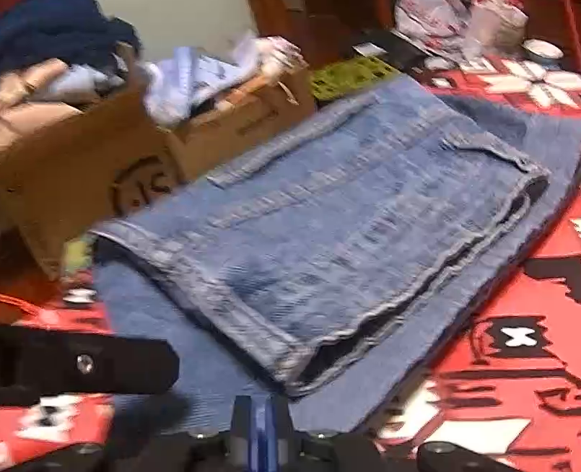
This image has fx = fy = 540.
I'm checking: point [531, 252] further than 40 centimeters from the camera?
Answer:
nope
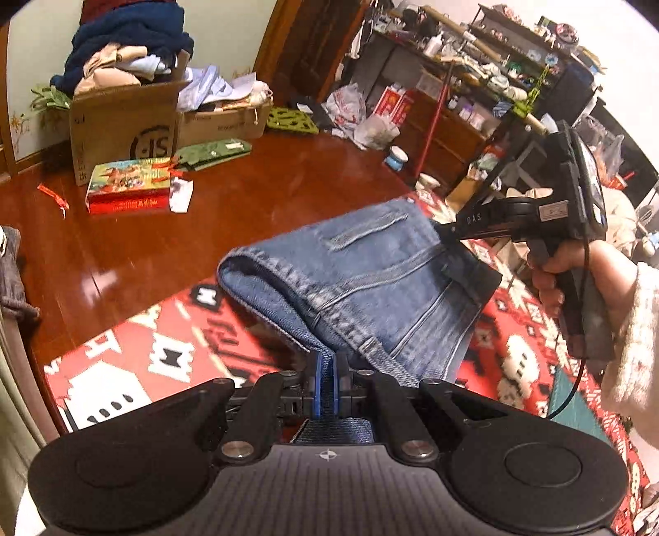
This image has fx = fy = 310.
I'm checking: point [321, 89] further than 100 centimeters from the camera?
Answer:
yep
